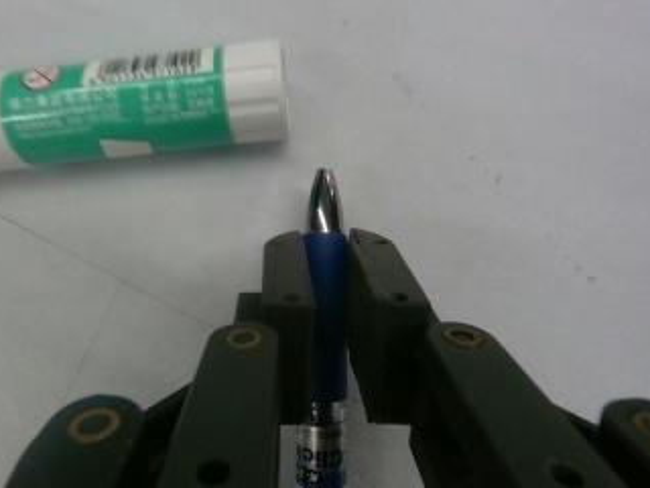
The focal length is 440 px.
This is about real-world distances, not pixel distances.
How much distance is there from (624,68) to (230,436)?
0.14 m

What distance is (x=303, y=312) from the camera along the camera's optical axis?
7.3 centimetres

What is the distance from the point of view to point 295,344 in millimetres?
73

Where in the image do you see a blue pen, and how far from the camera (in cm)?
[323,279], 9.2 cm

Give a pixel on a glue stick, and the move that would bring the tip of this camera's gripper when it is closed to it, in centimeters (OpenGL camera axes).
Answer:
(100, 100), offset (-5.3, 4.1, 1.0)

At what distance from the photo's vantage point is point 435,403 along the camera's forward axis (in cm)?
6.9

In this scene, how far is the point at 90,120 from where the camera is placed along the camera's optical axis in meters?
0.10

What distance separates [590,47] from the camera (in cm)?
13.2

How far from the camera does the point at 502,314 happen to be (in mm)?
122

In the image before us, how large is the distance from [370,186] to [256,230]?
3.4 centimetres

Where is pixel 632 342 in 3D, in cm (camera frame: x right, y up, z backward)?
(8.0, -2.6, -12.2)

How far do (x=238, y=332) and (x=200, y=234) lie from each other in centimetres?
6.1

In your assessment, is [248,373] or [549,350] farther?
[549,350]

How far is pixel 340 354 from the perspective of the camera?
0.301 feet

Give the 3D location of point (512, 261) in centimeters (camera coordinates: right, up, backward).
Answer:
(5.0, -0.5, -12.4)

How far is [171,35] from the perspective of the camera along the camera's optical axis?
0.431 ft

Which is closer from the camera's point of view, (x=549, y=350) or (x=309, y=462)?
(x=309, y=462)

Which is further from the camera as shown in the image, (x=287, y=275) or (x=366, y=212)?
(x=366, y=212)

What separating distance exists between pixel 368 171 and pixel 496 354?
0.07 metres
